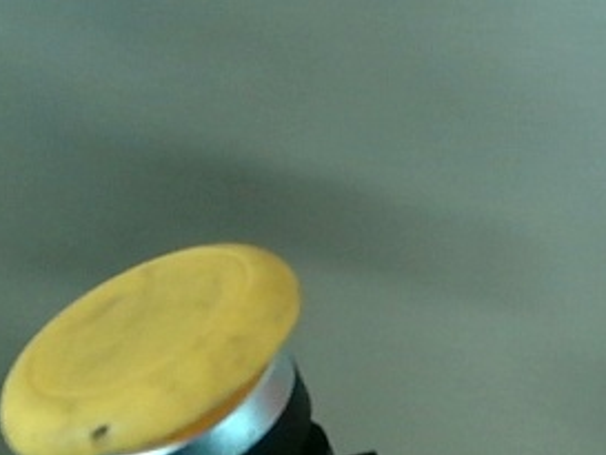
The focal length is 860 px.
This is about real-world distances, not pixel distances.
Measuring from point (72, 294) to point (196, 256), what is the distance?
22.6 cm

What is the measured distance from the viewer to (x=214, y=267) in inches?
4.59

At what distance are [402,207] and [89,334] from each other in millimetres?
198

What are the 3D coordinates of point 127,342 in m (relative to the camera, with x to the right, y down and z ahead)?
(-0.021, 0.014, 0.107)

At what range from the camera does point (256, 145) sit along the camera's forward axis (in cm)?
30.2

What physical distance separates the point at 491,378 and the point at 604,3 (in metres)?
0.138

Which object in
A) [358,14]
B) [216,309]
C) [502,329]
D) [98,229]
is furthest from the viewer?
[98,229]

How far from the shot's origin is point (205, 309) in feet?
0.356

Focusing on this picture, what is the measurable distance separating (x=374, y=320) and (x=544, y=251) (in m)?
0.066

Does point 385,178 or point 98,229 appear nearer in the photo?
point 385,178

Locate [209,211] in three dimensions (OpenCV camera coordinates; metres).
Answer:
(-0.033, -0.006, 0.313)

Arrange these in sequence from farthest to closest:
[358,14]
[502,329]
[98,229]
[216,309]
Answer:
[98,229] > [502,329] > [358,14] > [216,309]

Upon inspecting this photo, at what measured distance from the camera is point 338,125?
295 millimetres

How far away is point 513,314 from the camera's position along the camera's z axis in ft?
0.989

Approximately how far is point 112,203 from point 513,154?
0.477 feet

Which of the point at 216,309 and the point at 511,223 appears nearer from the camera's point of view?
the point at 216,309

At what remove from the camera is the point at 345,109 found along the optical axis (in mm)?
293

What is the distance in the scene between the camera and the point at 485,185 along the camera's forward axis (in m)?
0.290

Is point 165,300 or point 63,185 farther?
point 63,185

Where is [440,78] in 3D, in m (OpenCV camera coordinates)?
(0.046, -0.050, 0.283)

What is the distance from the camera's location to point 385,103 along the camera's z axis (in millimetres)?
289

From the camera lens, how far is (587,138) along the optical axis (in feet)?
0.914

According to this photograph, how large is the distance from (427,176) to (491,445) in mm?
105
